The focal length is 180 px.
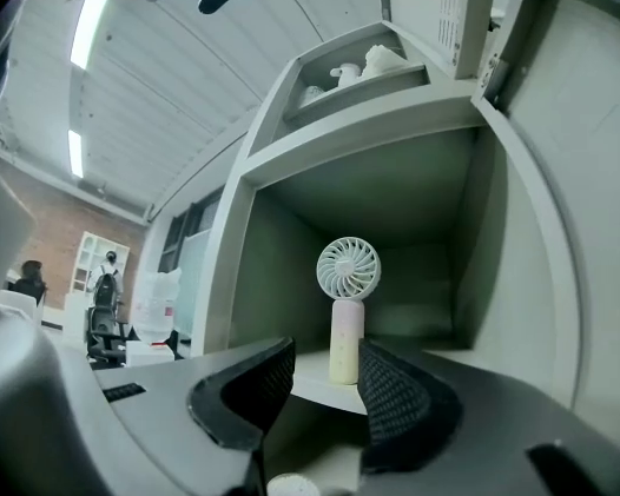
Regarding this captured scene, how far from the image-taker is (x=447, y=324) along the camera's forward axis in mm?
336

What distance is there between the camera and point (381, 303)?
43.9cm

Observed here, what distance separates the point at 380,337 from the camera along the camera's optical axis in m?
0.41

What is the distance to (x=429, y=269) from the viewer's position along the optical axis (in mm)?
397

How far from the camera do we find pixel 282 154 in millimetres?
170

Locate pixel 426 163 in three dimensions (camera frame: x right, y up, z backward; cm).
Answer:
(14.0, 10.5, -17.8)

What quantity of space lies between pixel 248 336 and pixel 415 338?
0.38 meters

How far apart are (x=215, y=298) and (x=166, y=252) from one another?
3496 mm

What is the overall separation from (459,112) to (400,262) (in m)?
0.40

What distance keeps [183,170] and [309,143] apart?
9.889ft

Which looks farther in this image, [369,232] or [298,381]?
[369,232]

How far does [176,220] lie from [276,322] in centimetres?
374.9

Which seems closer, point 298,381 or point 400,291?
point 298,381

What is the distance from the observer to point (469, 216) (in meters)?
0.20

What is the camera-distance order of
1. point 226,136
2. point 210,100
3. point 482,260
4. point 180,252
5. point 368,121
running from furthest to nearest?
point 180,252 → point 226,136 → point 210,100 → point 482,260 → point 368,121

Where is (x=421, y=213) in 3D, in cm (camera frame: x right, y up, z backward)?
(20.3, 6.3, -28.7)

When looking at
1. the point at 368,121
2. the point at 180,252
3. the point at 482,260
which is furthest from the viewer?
the point at 180,252

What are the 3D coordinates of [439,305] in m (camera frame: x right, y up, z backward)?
(0.313, -0.144, -0.360)

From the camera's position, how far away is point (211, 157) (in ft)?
5.83

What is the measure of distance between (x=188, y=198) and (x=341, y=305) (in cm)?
320.3

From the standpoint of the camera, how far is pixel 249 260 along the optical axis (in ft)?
0.76

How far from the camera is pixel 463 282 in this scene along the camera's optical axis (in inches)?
10.06

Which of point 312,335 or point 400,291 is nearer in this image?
point 312,335
